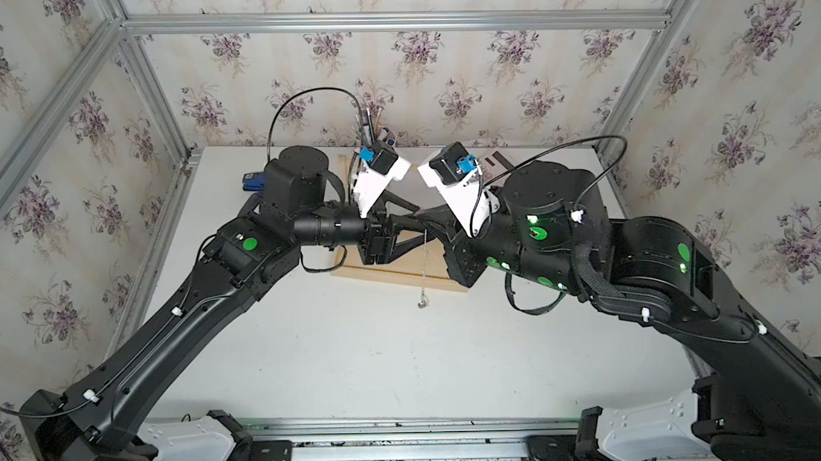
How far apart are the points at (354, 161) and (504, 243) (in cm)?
20.0
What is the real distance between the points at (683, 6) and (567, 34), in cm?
22.7
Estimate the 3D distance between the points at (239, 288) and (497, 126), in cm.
95.4
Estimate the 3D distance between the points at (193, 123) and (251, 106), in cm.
17.3
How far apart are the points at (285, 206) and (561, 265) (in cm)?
28.4
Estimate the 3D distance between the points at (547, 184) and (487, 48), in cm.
78.8
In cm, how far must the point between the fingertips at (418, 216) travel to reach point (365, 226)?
6.7
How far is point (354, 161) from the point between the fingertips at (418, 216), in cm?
10.5
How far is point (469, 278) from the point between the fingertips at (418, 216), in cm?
10.9
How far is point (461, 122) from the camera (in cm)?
121.9
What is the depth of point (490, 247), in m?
0.438
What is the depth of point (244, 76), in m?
1.093
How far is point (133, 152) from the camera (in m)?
1.040
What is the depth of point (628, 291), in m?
0.348
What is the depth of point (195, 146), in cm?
125.3
